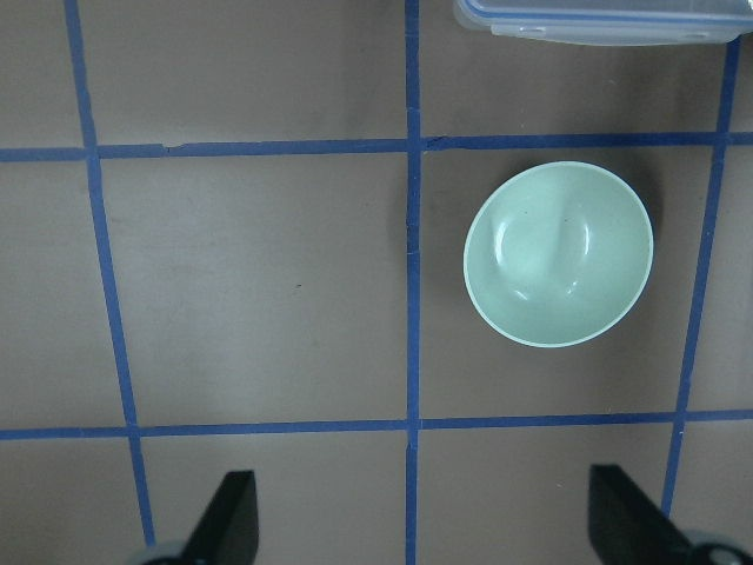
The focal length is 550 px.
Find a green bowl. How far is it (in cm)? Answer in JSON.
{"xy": [558, 256], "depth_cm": 44.2}
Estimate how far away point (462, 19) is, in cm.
39.3
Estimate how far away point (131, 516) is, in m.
0.505
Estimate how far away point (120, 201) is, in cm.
42.5
